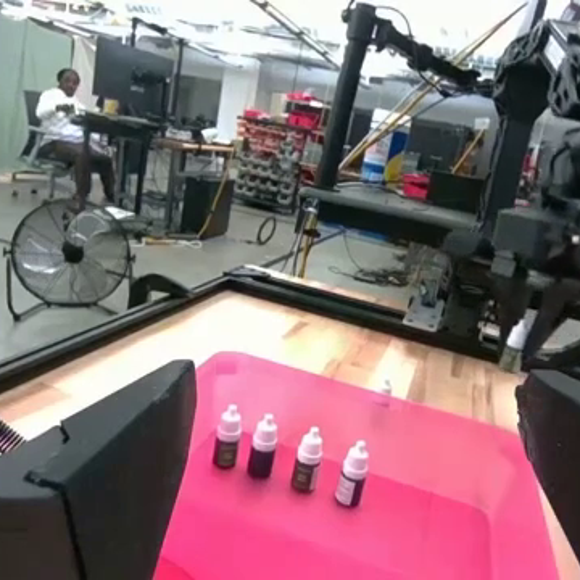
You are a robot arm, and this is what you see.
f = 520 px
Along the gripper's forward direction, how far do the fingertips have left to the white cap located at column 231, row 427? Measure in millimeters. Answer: approx. 268 mm
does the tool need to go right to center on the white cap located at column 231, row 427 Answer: nope
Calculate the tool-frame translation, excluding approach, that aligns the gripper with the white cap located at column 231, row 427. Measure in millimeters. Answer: left by 80 mm, then down by 192 mm
